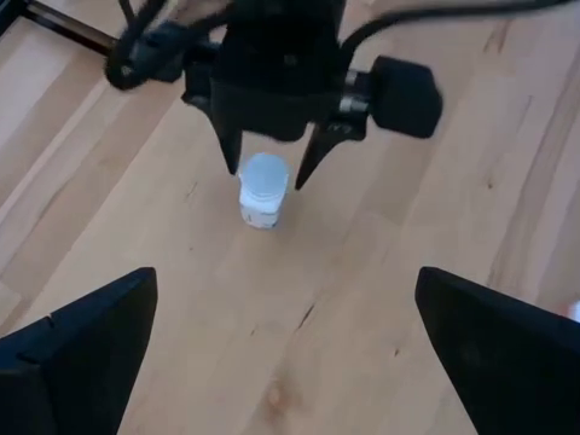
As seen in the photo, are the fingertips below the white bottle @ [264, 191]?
yes
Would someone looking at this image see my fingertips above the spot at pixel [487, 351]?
yes
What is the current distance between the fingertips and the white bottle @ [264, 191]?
219 mm
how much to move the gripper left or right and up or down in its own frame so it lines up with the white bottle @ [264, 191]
2 mm right / 32 mm down
